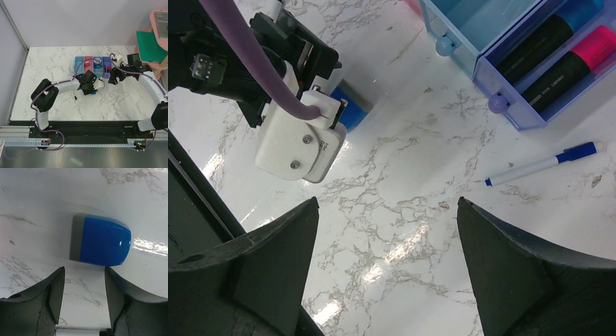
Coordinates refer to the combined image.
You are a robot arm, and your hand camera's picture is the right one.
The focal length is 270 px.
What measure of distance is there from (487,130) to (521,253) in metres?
0.231

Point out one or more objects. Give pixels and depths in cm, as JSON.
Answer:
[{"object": "blue-capped white marker", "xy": [539, 165], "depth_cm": 27.5}]

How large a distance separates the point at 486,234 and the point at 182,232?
448 mm

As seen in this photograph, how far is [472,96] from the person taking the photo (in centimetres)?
29.2

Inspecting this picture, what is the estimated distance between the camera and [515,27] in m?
0.212

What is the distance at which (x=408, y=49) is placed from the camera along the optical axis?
0.305 meters

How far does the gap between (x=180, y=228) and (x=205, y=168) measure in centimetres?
9.8

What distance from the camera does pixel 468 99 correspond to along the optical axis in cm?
29.3

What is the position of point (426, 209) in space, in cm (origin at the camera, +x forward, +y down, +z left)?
(30.9, 4.6, -4.1)

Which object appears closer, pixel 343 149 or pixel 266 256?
pixel 266 256

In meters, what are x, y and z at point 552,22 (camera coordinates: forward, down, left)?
(0.251, -0.135, -0.150)

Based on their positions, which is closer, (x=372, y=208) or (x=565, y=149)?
(x=565, y=149)

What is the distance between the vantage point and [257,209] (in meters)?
0.364

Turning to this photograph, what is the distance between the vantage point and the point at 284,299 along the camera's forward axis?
100 mm

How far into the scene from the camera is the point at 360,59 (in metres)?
0.319

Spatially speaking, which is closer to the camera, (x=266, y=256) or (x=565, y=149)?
(x=266, y=256)

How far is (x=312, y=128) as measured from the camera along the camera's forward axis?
6.54 inches

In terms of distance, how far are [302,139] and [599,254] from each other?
0.300 m
